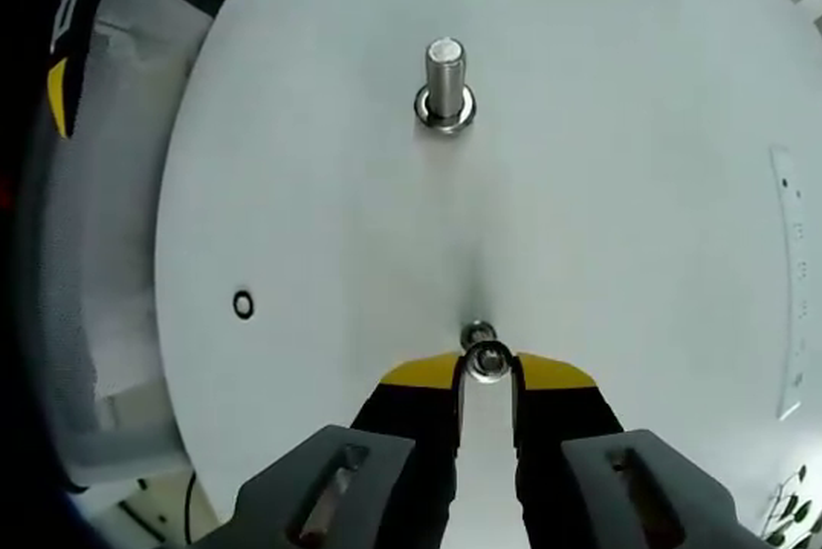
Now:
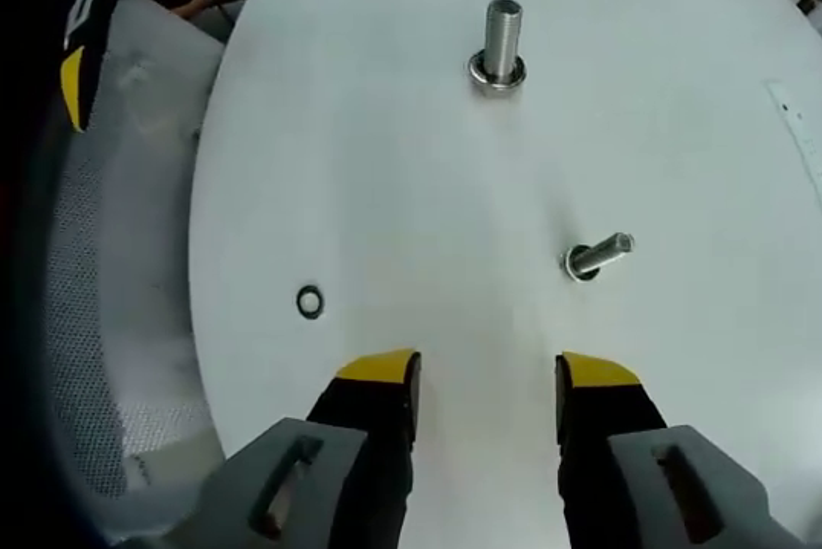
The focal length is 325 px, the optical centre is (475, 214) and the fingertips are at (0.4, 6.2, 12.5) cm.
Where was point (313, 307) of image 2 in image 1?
[245, 309]
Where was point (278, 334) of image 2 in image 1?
[219, 328]
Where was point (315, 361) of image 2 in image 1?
[249, 357]
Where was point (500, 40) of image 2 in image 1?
[442, 83]
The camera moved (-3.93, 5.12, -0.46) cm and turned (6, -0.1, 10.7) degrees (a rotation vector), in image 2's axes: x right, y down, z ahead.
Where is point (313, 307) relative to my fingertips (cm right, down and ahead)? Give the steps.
Same point in image 1: (245, 309)
Lens distortion: too large to triangulate
Depth ≈ 15.6 cm
Right of the camera ≈ -8.8 cm
Down from the camera ≈ 5.0 cm
From the fingertips = (right, down, depth) − fingertips = (-8.8, 5.0, 15.6) − (0.4, 6.2, 12.5) = (-9.2, -1.2, 3.1) cm
Between the fingers? no
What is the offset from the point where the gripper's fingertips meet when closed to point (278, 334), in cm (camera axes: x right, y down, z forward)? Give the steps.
Same point in image 1: (219, 328)
Lens distortion: too large to triangulate
Depth ≈ 15.0 cm
Right of the camera ≈ -11.1 cm
Down from the camera ≈ 6.8 cm
From the fingertips = (right, down, depth) − fingertips = (-11.1, 6.8, 15.0) − (0.4, 6.2, 12.5) = (-11.5, 0.6, 2.5) cm
Between the fingers? no
